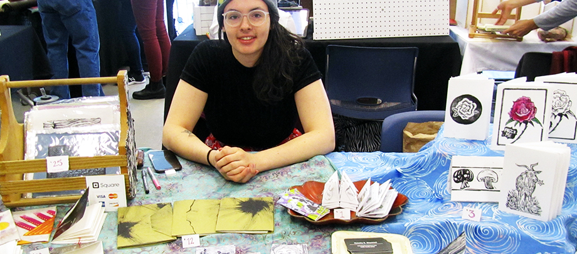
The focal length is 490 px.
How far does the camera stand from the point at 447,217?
1.24m

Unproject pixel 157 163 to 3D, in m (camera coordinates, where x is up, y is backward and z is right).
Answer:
(-0.11, -1.52, -0.41)

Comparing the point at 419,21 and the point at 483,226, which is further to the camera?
the point at 419,21

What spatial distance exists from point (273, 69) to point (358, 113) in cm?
127

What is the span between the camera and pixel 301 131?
2245 mm

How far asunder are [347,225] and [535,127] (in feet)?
2.04

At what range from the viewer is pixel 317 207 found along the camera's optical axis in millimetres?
1253

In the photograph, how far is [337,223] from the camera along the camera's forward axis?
4.00 ft

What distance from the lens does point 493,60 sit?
3.09m

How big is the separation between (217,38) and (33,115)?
1594 mm

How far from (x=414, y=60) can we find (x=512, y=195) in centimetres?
163

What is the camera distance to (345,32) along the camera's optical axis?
3.08 m

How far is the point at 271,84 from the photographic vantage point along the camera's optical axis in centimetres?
173

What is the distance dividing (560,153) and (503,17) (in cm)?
224

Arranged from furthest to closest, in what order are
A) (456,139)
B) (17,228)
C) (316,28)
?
(316,28) > (456,139) > (17,228)

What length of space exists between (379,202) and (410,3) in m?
2.13

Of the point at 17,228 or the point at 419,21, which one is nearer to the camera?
the point at 17,228

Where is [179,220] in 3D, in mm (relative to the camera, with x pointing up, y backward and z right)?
(-236, -1224, -276)

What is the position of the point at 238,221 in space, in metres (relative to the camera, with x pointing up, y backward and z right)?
(-0.24, -1.22, -0.13)

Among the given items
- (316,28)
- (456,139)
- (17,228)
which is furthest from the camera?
(316,28)

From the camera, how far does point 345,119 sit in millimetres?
3010

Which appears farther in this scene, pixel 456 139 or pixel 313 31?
pixel 313 31

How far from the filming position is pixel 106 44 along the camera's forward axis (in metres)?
4.78
